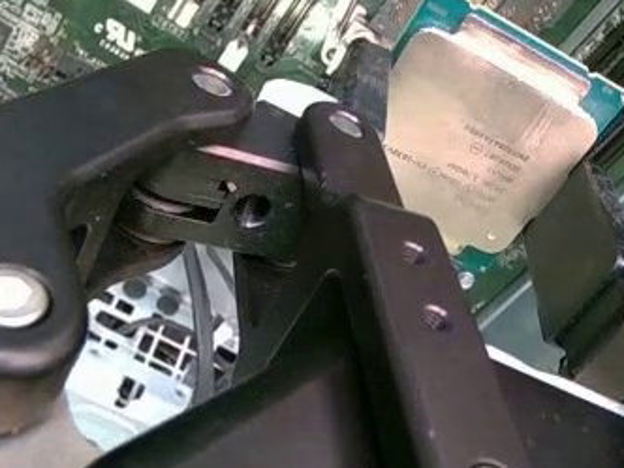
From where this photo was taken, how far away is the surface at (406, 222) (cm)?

9.0cm from the camera.

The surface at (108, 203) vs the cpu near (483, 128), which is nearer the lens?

That's the surface at (108, 203).

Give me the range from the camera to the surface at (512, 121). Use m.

Depth: 0.140m.

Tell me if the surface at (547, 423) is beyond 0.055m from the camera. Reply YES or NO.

YES.

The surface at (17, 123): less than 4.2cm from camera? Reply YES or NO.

NO.

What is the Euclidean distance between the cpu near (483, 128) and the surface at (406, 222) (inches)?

Approximately 2.3in.

